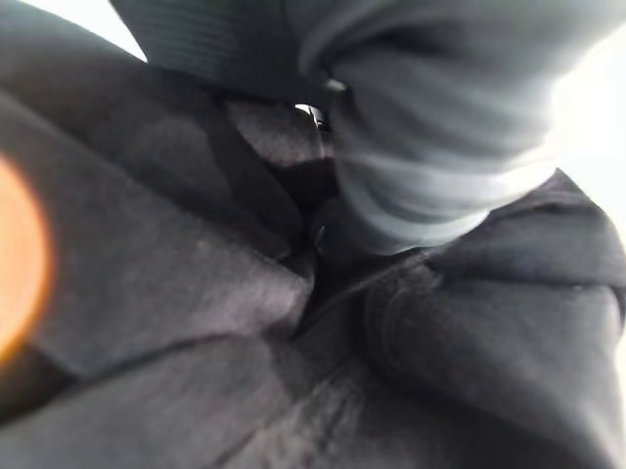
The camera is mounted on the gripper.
Input: depth of the spot at 44,84
Use centimeters. Use a full sentence.
Output: The spot at 44,84 lies at roughly 10.5 centimetres from the camera.
Input: the depth at the spot at 475,205? Use centimeters. Use a full sentence.
Output: The depth of the spot at 475,205 is 9.0 centimetres.
Input: what depth is the spot at 450,180 at
Use centimeters. Use a full sentence.
Output: Seen from the camera, the spot at 450,180 lies at a depth of 8.8 centimetres.
Input: Is it the case that the spot at 29,256 lies farther from the camera than the spot at 495,373? (Y/N)
Output: N.
